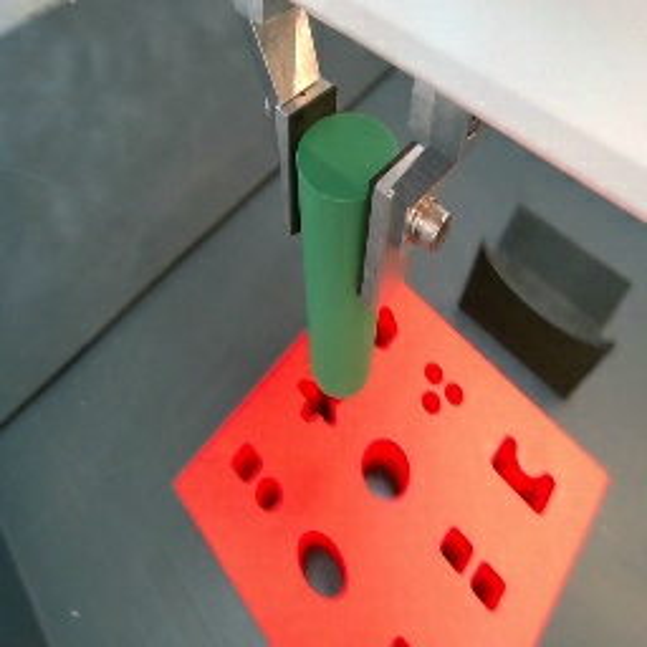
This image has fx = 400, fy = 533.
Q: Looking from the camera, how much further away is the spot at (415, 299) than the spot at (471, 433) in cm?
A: Around 5.0 centimetres deeper.
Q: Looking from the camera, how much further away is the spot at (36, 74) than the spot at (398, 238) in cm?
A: Around 23.7 centimetres deeper.
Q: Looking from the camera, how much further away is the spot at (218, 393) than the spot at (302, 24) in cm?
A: Around 25.0 centimetres deeper.
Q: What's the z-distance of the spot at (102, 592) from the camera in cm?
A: I'd say 30.8 centimetres.
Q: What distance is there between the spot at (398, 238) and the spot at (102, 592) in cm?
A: About 32.4 centimetres apart.
